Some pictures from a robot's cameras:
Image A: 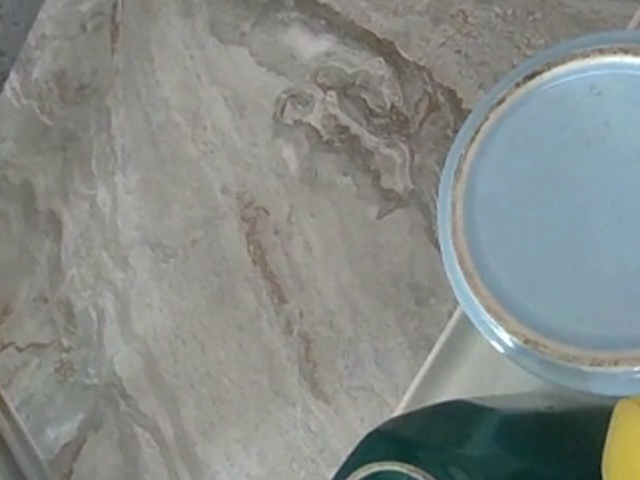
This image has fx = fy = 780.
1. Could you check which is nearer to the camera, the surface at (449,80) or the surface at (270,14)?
the surface at (449,80)
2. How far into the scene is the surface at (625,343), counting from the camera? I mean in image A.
21.1 centimetres
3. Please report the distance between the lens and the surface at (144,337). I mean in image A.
46.2 centimetres
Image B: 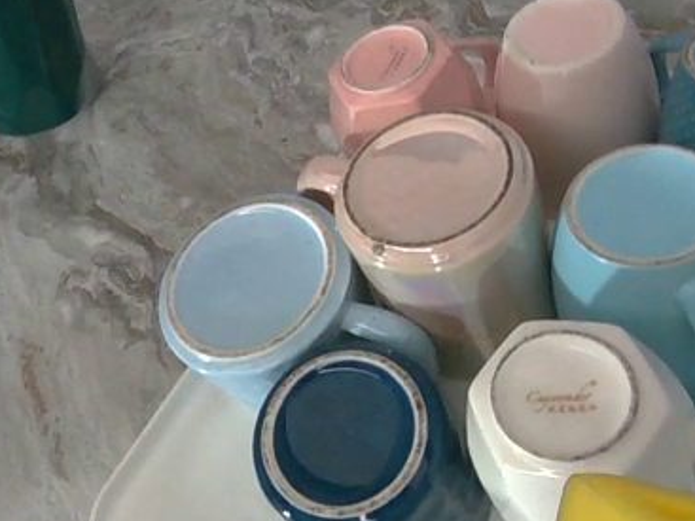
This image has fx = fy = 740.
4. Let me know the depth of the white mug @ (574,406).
25.5 centimetres
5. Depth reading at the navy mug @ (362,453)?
29.7 centimetres
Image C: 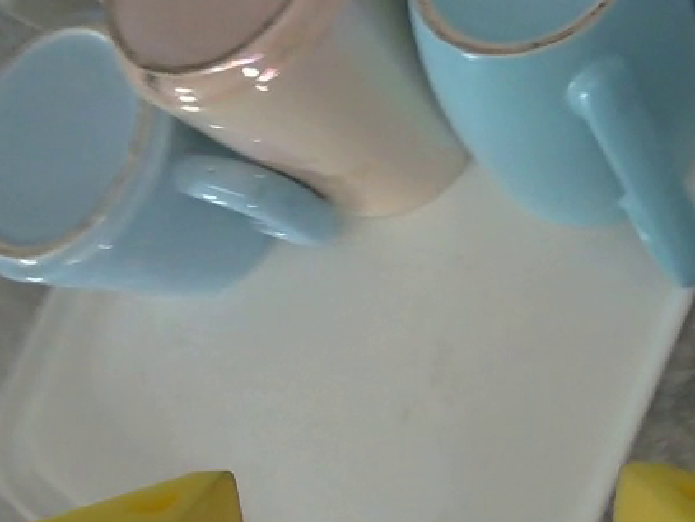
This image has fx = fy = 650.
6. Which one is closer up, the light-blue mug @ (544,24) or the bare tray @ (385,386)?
the light-blue mug
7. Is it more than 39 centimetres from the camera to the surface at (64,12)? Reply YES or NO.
NO
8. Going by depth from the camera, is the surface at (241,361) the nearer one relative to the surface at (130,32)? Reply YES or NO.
NO
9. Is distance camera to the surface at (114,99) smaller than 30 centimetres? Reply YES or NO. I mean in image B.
NO
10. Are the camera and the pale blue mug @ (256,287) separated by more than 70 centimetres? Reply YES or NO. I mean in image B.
NO
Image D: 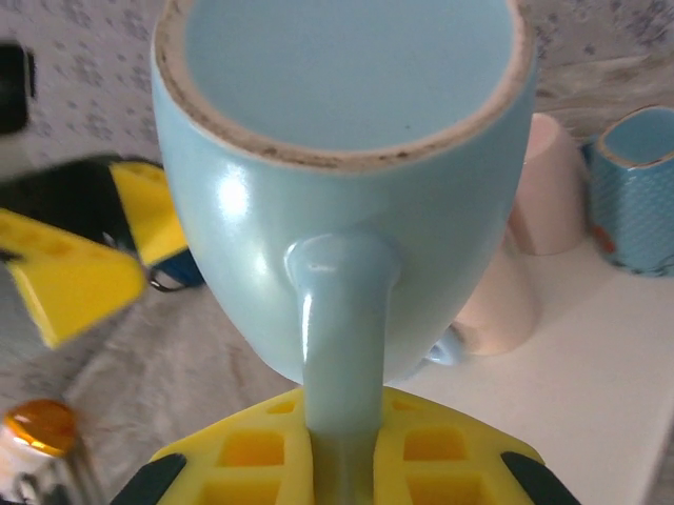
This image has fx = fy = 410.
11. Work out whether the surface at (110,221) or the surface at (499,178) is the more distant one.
the surface at (110,221)
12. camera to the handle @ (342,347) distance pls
6.2 centimetres
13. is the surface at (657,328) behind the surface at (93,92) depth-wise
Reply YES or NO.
NO
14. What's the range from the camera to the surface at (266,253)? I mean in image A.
41.2 centimetres
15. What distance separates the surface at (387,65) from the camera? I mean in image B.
37.2 centimetres
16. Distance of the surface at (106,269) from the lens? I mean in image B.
52.0 centimetres
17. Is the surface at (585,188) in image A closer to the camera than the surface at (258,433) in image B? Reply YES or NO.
YES
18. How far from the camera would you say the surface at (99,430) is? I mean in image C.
31.5 centimetres
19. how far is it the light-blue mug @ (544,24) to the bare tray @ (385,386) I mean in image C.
15.4 centimetres
